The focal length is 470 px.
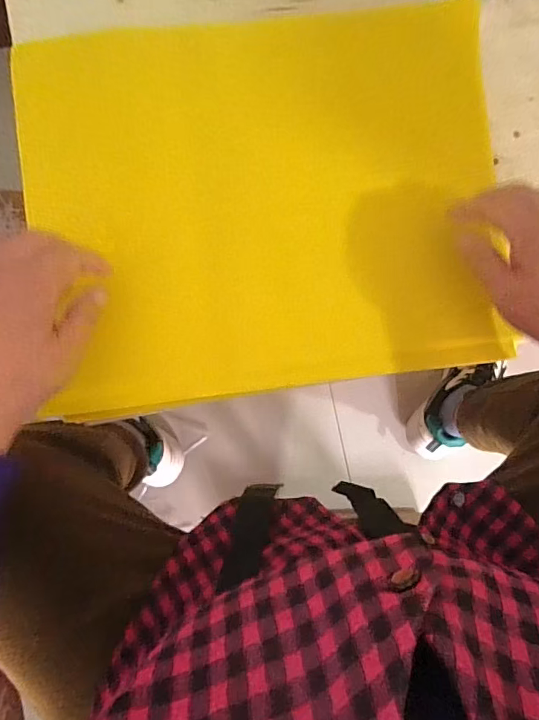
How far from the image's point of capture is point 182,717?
0.590ft

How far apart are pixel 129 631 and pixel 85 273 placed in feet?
0.858

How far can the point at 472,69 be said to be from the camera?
373 millimetres

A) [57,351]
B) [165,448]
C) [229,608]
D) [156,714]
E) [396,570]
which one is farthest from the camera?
[165,448]

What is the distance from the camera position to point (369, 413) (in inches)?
31.49

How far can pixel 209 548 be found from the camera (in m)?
0.391

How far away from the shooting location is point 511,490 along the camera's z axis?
1.416 ft

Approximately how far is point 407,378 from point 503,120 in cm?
45.4

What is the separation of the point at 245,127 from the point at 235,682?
1.206 ft

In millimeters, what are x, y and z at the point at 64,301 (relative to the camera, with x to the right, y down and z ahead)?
(-122, -34, 294)

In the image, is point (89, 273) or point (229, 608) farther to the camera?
point (89, 273)

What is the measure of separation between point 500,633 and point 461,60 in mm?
404

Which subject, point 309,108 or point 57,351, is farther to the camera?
point 309,108

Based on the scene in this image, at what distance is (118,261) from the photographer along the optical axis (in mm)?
367

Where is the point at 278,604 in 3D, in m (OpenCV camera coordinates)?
(0.005, 0.118, 0.220)

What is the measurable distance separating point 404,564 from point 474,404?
45.1 cm

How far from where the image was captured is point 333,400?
2.639 ft

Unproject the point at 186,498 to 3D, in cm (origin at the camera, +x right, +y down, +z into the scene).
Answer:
(-13.2, 22.9, 76.6)

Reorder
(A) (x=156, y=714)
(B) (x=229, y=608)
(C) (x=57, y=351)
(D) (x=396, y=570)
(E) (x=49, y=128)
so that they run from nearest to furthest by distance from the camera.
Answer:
(A) (x=156, y=714) → (D) (x=396, y=570) → (B) (x=229, y=608) → (C) (x=57, y=351) → (E) (x=49, y=128)

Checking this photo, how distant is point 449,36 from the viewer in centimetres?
37.1

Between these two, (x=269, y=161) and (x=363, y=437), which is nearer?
(x=269, y=161)

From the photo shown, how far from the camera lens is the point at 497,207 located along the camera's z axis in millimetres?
295

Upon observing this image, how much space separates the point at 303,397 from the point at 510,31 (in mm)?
551
